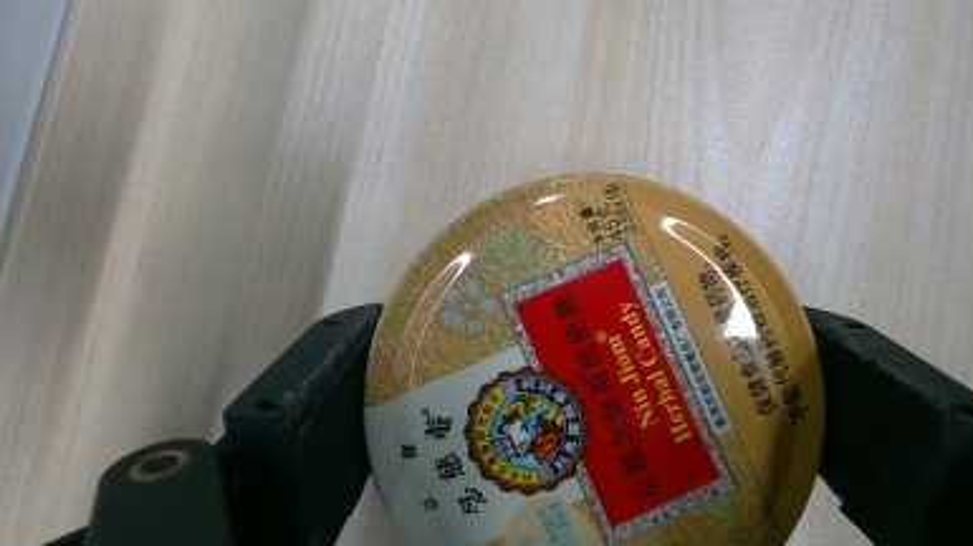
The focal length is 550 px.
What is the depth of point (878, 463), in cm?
7.2
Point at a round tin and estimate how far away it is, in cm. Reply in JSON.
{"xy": [592, 410], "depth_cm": 7.2}
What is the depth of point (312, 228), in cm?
10.8
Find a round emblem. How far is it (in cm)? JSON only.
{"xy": [526, 430], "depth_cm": 7.2}
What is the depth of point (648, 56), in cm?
11.3
